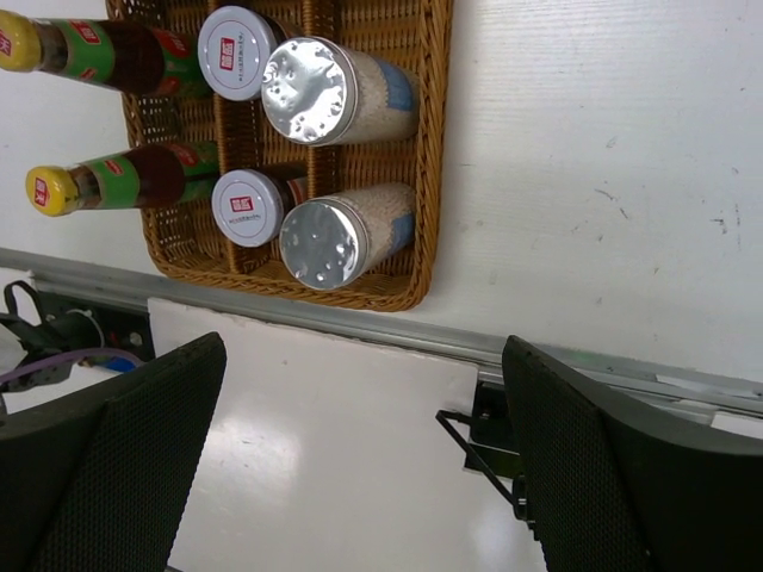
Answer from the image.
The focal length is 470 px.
How wide does the outer jar near x=329, y=94 measure, in cm?
Around 5.2 centimeters.
Which one is deeper in the image, the outer jar near x=329, y=94 or the yellow-capped bottle near x=134, y=58?
The yellow-capped bottle.
